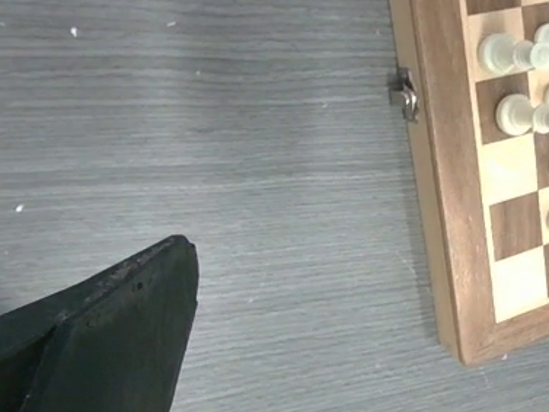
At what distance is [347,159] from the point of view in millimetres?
301

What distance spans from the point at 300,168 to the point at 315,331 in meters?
0.083

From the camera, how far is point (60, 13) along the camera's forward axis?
258mm

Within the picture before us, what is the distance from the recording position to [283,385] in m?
0.321

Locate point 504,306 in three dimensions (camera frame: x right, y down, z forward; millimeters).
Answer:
(119, 52, 314)

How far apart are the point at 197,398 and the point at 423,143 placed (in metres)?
0.160

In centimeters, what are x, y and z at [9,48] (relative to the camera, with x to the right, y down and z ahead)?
(-9.9, -6.0, 25.7)

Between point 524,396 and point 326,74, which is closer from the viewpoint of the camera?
point 326,74

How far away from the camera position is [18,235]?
0.274 metres

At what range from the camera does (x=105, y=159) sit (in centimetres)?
27.5

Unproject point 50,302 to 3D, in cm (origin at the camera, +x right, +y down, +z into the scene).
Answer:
(-3.5, 1.5, 11.1)

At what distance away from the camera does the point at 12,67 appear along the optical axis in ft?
0.850

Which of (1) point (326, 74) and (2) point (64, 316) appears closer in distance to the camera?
(2) point (64, 316)

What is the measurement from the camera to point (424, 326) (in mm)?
334

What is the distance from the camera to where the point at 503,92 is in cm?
28.5

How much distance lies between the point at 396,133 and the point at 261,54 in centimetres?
7.6

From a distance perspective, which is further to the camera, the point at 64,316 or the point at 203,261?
the point at 203,261

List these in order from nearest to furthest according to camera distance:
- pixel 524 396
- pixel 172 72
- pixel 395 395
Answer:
pixel 172 72
pixel 395 395
pixel 524 396

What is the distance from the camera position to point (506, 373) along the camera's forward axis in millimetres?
357

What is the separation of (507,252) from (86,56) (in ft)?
0.700

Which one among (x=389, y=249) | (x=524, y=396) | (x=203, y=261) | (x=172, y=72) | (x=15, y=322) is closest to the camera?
(x=15, y=322)

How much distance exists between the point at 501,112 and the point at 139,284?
0.213 meters

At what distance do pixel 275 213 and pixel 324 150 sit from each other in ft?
0.121
